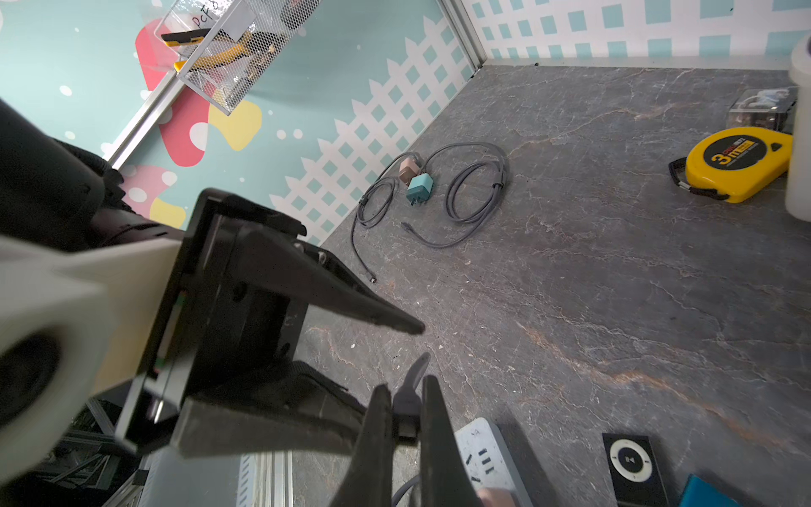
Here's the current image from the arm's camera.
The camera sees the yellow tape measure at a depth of 23.4 cm.
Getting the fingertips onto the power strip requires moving 7.3 cm right, 16.9 cm down and 7.5 cm forward.
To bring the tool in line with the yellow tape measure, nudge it right.
